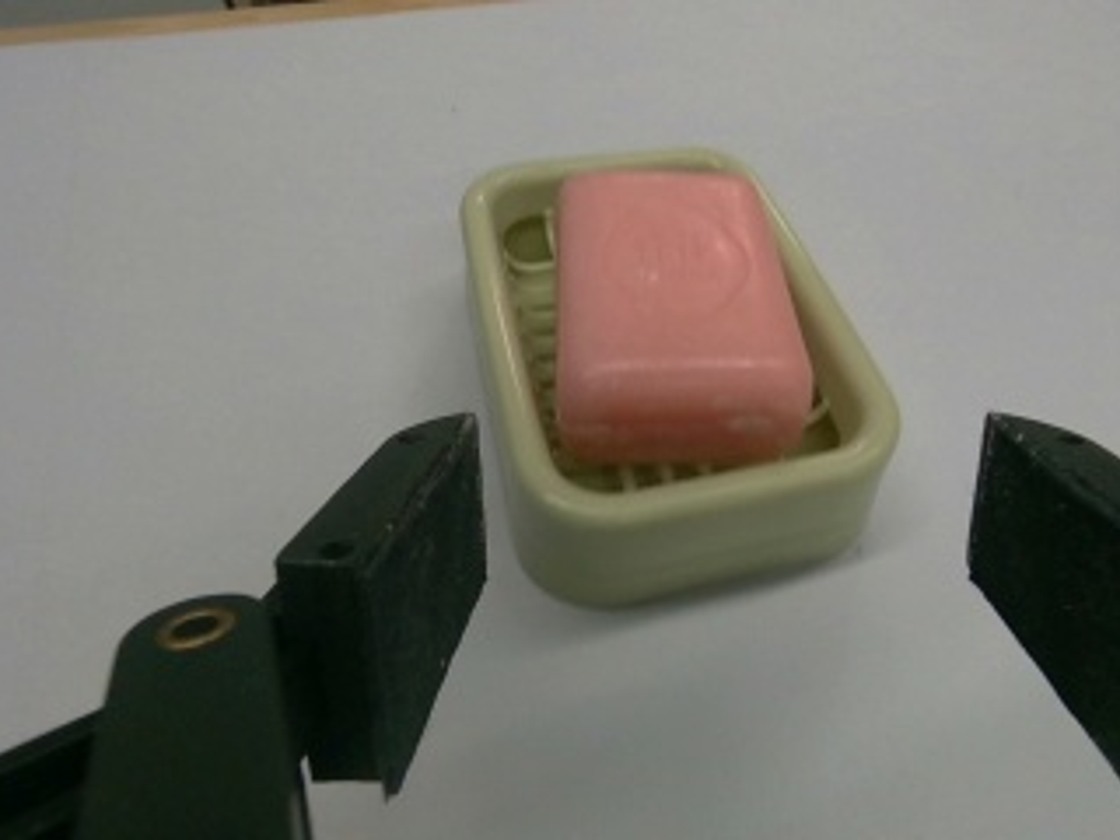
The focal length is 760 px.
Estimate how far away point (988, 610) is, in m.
0.171
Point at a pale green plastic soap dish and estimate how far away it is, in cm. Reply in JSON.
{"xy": [677, 509], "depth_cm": 14.7}
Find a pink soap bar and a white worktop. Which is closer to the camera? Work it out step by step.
Pink soap bar: pixel (677, 306), depth ≈ 16.1 cm
White worktop: pixel (169, 264), depth ≈ 22.9 cm
Comparison: 16.1 < 22.9
Answer: pink soap bar
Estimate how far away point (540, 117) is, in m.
0.292
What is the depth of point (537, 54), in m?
0.324
